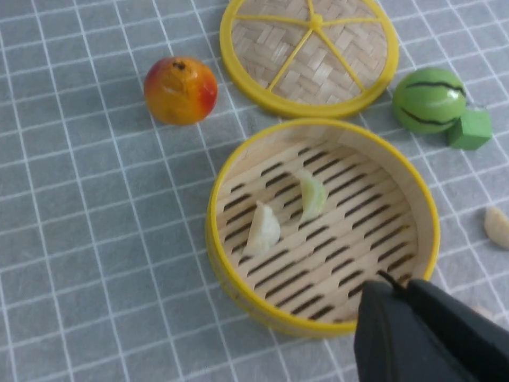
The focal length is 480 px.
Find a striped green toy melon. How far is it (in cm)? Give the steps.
Pixel: (429, 100)
Edges: (429, 68), (429, 133)
Apparent span = 133 - 68 = 65 px
True span ≈ 7.3 cm
Distance from the camera = focal length * true span / apparent span = 480 * 7.3 / 65 = 53.9 cm
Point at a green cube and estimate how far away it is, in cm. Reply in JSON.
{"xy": [469, 129], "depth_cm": 55.3}
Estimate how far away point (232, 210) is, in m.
0.500
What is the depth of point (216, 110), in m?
0.581
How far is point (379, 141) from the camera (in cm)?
50.1
